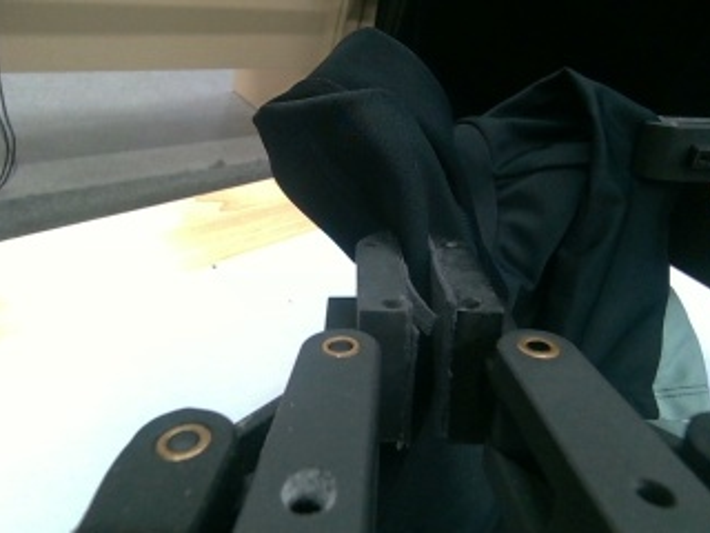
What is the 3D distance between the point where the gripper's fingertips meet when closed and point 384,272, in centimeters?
1.9

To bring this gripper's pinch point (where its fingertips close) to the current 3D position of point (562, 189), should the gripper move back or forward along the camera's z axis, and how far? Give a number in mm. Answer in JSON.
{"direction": "forward", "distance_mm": 90}

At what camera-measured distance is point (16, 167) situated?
1.43m

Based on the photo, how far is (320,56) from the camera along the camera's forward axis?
1.69 metres

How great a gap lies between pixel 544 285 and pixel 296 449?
6.79 inches

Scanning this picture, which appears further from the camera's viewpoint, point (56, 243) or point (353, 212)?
point (56, 243)

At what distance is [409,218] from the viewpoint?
0.11 m

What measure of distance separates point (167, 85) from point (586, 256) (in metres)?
1.71

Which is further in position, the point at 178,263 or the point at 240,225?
the point at 240,225

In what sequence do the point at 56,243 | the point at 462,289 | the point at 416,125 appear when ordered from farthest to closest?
1. the point at 56,243
2. the point at 416,125
3. the point at 462,289

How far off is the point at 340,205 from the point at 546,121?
0.13 m

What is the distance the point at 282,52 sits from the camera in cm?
158.8

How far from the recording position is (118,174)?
1.60 meters

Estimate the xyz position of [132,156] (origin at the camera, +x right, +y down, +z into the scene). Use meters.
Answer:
(-0.767, -0.378, 1.659)

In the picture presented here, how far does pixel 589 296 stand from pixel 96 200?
1.60m

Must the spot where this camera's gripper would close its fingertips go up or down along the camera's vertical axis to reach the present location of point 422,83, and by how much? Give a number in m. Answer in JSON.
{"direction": "up", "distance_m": 0.054}

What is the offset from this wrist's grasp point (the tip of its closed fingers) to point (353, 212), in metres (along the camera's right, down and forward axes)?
(-0.011, -0.016, 0.010)

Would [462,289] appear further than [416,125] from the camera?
No

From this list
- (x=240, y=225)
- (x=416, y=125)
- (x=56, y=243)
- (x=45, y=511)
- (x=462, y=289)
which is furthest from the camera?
(x=240, y=225)

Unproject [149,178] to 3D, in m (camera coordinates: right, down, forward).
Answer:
(-0.705, -0.302, 1.658)

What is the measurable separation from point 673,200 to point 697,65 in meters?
0.90

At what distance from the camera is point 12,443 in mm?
208

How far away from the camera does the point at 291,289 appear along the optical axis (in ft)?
1.07

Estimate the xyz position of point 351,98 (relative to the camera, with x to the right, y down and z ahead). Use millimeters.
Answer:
(-1, -35, 102)

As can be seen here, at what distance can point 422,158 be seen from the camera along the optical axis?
0.380ft

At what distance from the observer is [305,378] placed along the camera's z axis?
0.07 m

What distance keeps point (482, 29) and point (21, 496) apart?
1277 mm
